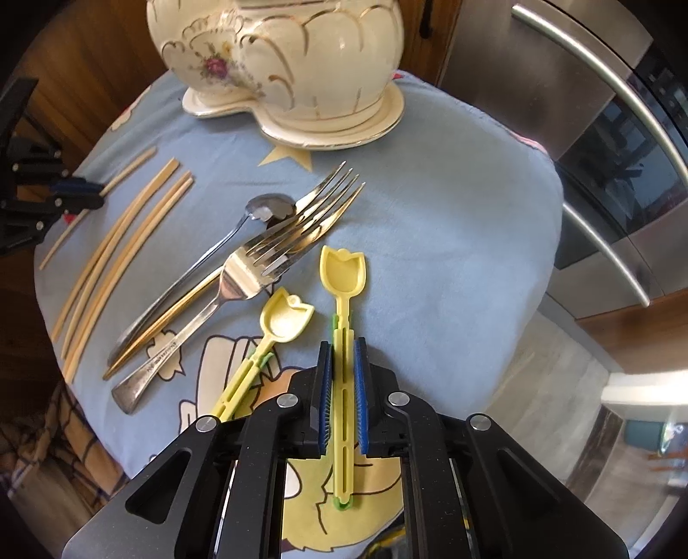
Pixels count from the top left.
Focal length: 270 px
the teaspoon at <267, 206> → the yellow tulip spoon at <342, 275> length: 5.9 cm
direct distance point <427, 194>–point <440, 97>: 9.9 cm
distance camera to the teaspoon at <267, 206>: 14.1 cm
